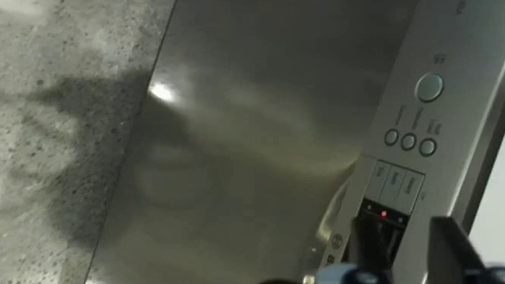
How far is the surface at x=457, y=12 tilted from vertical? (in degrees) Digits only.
8
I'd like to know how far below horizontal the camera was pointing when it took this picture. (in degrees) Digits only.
62
